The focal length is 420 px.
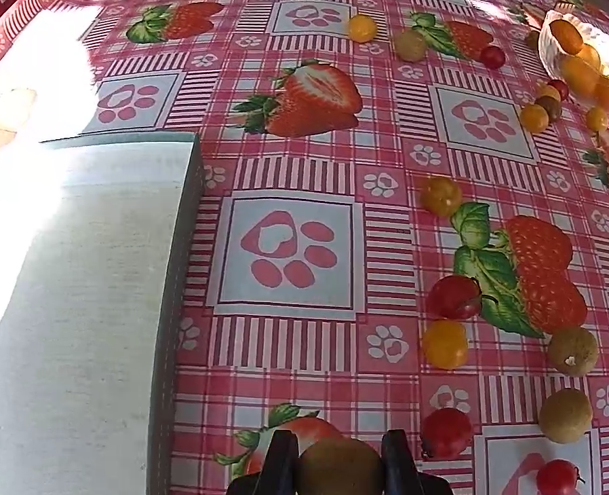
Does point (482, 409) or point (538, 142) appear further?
point (538, 142)

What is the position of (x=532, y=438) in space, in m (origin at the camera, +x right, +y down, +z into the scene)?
(0.109, 0.087, 0.162)

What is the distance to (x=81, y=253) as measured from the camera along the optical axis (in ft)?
0.667

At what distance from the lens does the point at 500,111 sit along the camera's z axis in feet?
0.923

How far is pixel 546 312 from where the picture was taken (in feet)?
0.645

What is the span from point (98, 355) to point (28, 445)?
0.058m

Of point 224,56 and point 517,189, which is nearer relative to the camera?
point 517,189

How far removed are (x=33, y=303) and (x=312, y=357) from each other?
15.0 centimetres

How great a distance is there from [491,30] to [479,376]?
1.158ft

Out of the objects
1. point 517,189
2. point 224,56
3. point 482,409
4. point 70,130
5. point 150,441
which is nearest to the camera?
point 150,441

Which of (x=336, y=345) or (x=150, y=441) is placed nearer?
(x=150, y=441)

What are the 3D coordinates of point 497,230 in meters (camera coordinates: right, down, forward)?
(0.109, -0.013, 0.222)

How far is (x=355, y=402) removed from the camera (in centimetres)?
17.1

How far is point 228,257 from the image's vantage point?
0.681 ft

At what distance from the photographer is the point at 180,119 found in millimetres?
261

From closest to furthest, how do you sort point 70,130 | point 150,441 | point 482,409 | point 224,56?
1. point 150,441
2. point 482,409
3. point 70,130
4. point 224,56

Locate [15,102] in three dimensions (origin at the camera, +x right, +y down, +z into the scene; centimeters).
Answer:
(-24.4, -13.7, 28.0)

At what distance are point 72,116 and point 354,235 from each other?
0.746 feet

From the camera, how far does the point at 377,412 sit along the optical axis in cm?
16.9

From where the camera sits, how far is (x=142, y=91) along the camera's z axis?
279 millimetres

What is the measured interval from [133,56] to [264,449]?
0.315 metres

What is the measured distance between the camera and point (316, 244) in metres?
0.212
